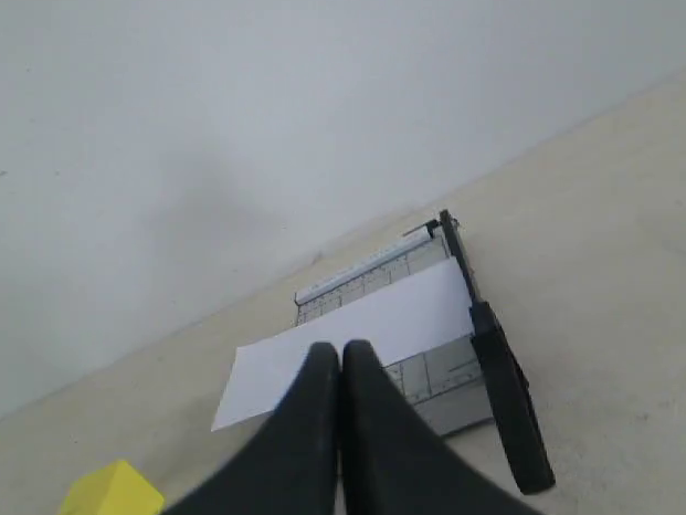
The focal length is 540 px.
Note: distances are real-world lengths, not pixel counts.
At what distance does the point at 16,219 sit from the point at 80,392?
0.937ft

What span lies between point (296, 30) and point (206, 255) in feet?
1.060

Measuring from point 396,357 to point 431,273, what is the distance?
9.9 centimetres

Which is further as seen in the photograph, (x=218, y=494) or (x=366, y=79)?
(x=366, y=79)

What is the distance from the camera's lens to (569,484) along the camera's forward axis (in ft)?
1.060

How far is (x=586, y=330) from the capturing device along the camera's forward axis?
1.318 ft

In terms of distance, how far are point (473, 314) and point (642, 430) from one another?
0.115 meters

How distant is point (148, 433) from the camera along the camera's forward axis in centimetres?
63.0

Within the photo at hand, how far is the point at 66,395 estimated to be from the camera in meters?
0.864

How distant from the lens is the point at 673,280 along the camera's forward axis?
392 mm

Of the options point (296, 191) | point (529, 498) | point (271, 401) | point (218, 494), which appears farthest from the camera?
point (296, 191)

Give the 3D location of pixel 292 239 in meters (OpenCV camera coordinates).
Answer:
(-0.068, -0.024, 0.723)

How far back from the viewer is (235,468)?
73mm

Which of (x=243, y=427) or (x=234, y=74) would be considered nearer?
(x=243, y=427)

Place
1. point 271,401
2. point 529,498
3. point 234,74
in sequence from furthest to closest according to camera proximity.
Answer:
point 234,74, point 271,401, point 529,498

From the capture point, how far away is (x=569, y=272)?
0.458 meters

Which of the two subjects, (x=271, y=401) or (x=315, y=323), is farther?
(x=315, y=323)

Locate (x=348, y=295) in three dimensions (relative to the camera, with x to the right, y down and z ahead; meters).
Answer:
(0.006, 0.039, 0.558)

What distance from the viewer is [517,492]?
33.5 cm

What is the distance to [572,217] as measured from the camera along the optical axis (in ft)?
1.681

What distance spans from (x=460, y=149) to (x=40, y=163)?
0.511m

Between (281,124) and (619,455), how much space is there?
47.4 cm

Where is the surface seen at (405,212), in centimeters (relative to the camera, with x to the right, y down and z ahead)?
(8.1, -5.8, 69.7)
